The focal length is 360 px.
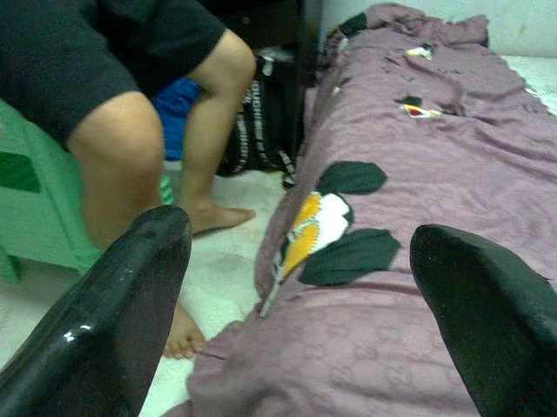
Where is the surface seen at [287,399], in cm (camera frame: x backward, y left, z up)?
(-23.6, -0.5, -12.9)

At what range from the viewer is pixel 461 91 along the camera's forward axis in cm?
74.2

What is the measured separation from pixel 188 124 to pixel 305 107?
491 mm

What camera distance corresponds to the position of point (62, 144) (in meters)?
0.468

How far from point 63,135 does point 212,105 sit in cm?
41.1

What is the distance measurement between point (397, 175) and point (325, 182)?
0.098 meters

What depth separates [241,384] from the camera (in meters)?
0.295

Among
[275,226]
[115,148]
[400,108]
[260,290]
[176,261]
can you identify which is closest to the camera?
[176,261]

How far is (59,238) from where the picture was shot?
0.721 meters

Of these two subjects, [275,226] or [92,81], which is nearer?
[92,81]

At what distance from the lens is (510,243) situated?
0.352m

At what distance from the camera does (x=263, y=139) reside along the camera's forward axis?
1.207 m

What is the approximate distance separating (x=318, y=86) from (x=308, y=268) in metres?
0.971

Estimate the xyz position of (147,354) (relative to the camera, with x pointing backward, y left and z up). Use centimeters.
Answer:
(-7.3, 2.7, -3.1)

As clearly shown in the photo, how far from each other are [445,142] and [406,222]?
25.9cm

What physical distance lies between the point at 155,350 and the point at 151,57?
0.747 meters

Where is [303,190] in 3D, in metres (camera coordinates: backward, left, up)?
(-0.580, -0.039, 0.026)

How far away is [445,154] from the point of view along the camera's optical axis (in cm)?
53.6

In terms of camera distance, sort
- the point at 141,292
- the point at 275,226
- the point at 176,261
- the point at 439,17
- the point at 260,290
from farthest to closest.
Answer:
the point at 439,17 > the point at 275,226 > the point at 260,290 > the point at 176,261 > the point at 141,292

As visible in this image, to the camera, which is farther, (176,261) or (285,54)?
(285,54)

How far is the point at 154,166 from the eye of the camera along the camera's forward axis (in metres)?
0.488

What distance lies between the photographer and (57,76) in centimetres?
44.6

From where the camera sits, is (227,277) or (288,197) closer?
(227,277)
